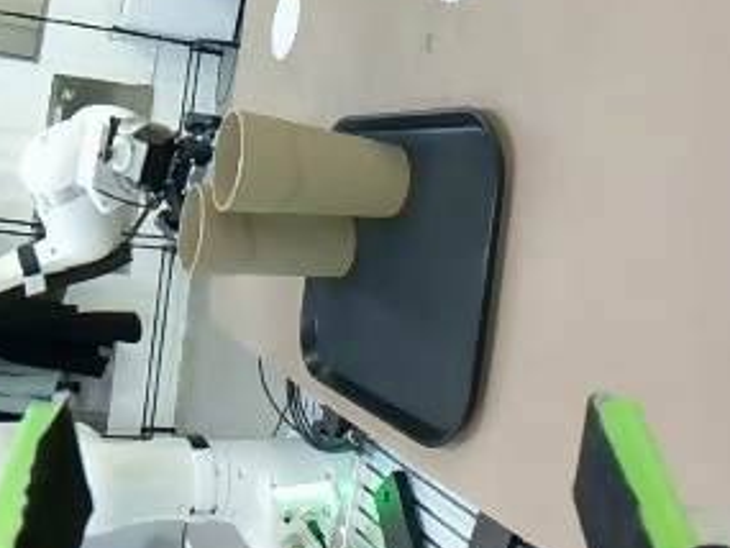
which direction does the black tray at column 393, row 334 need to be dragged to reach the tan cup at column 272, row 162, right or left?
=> Left.
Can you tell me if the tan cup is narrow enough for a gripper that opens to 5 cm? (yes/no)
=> No.
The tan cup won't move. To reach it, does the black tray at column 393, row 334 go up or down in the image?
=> Up.
